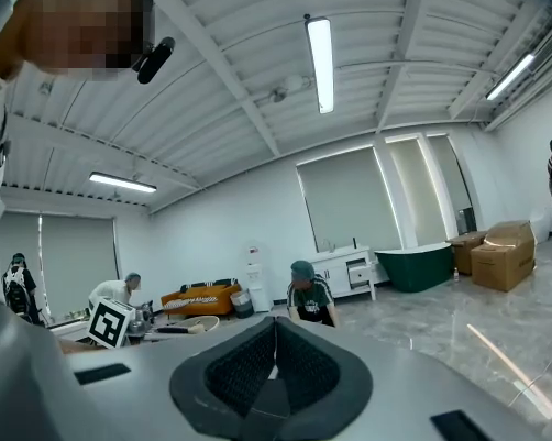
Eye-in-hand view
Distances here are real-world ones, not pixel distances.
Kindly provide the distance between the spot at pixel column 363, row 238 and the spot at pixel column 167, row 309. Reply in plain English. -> Around 4.15 metres, point to point.
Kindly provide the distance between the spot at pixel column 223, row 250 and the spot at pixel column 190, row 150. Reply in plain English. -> Around 2.02 metres, point to point.
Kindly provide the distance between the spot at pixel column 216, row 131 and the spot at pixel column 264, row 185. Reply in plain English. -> Around 1.36 metres, point to point.
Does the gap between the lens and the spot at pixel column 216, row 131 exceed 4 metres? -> No.
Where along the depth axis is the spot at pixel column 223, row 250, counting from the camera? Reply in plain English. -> I'd say 3.35 metres.
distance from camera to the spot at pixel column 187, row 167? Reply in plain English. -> Its depth is about 2.94 metres.
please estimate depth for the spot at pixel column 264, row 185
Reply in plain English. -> Approximately 3.28 metres.
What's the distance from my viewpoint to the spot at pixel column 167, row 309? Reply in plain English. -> Roughly 2.79 metres.
